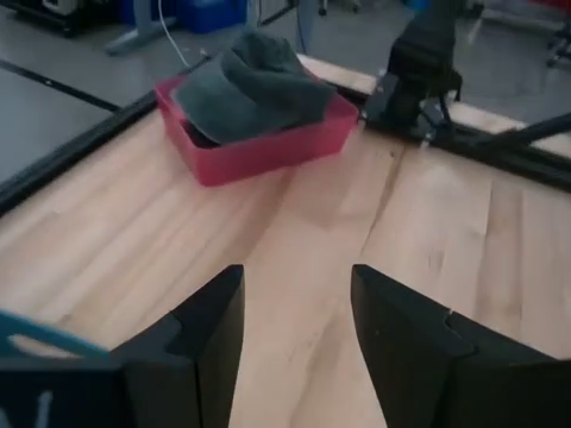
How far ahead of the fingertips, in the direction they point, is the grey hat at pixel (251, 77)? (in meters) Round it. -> 0.43 meters
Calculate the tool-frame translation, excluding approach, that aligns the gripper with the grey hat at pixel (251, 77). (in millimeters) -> Left 29 millimeters, up 56 millimeters
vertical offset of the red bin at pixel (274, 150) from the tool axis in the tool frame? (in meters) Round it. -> Down 0.04 meters
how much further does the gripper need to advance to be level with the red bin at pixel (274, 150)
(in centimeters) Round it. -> 43 centimeters
